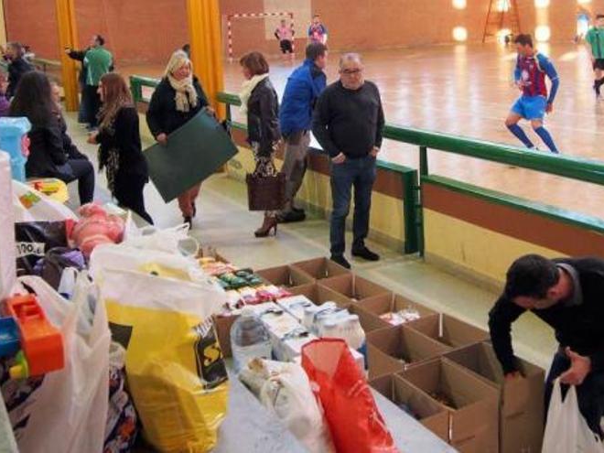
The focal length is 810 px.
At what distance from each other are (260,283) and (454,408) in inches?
47.9

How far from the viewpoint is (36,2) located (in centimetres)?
2459

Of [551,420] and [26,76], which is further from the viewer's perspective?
[26,76]

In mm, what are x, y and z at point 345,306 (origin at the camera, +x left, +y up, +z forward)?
(-225, -413, 4170)

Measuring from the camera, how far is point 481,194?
209 inches

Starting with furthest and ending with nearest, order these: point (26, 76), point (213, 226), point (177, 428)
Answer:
point (213, 226), point (26, 76), point (177, 428)

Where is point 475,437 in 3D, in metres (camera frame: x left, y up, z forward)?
(-0.69, -0.84, 3.16)

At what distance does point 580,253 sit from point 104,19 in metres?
24.7

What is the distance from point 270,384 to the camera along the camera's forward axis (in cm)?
238

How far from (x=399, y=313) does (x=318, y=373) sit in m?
1.79

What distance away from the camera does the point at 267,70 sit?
270 inches

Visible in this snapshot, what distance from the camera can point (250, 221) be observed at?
24.6 feet

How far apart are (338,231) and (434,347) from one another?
2.42m

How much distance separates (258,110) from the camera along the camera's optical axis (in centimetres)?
686

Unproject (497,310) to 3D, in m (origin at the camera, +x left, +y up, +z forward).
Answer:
(-0.78, -0.34, 3.19)

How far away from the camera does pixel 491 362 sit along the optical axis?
141 inches

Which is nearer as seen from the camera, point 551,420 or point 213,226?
point 551,420

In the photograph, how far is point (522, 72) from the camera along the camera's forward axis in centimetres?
959

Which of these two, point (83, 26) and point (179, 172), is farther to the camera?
point (83, 26)

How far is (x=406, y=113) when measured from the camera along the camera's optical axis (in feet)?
45.1

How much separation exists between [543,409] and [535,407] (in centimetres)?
4

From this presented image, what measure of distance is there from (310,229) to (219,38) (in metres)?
3.44

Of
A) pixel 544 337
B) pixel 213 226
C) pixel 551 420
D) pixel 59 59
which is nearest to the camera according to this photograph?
pixel 551 420
